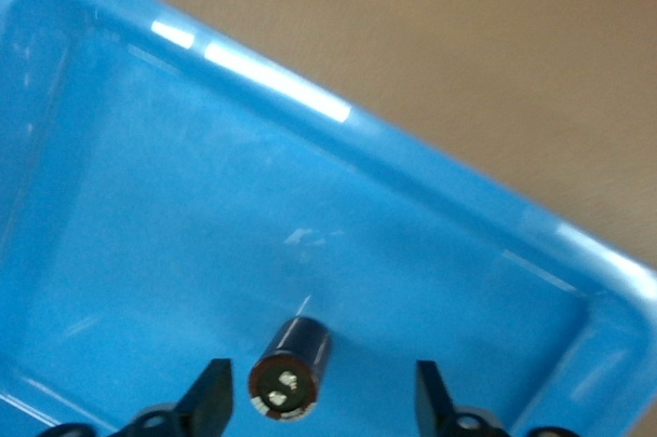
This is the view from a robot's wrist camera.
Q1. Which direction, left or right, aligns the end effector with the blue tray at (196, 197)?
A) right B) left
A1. B

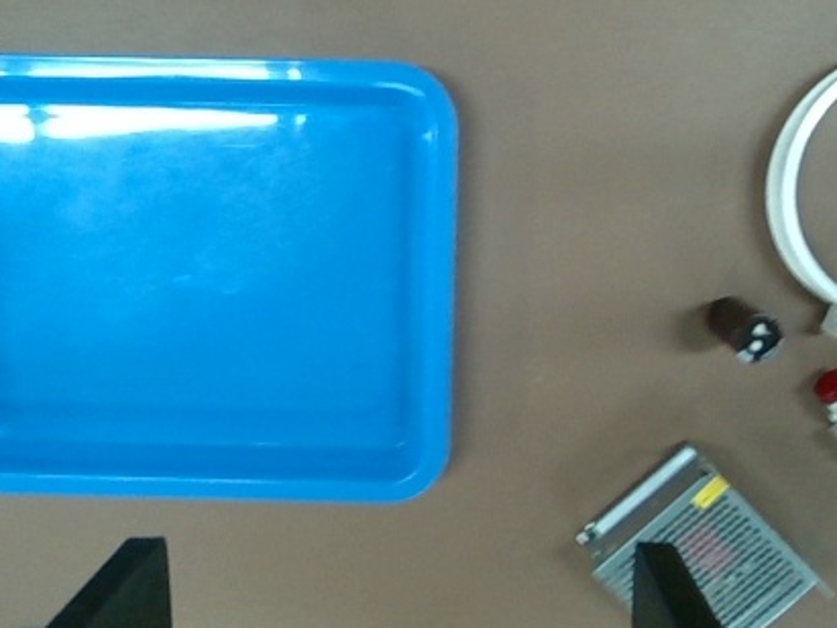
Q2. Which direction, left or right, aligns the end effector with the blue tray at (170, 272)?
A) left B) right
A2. A

